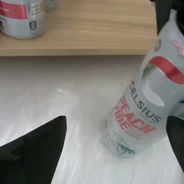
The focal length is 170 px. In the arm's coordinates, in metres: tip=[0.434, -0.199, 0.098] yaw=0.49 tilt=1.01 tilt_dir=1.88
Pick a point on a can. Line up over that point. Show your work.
Can: at (150, 103)
Going straight down, the gripper lands at: (85, 161)
Offset right in the picture ~ 0.025 m
Offset up in the picture ~ 0.016 m
Picture right, in the arm's axes = (cos(yaw), sin(yaw)) = (cos(0.49), sin(0.49)) = (0.882, 0.471)
Picture up, in the arm's axes = (-sin(yaw), cos(yaw)) = (-0.471, 0.882)
Move = offset right * picture right + offset up * picture up = 0.025 * (0.882, 0.471) + 0.016 * (-0.471, 0.882) = (0.015, 0.026) m
Goal = tip + move = (0.434, -0.199) + (0.015, 0.026) = (0.449, -0.173) m
Length of the move = sqrt(0.015**2 + 0.026**2) = 0.030 m
Lined up already (within 0.02 m)? 0.030 >= 0.02, so no
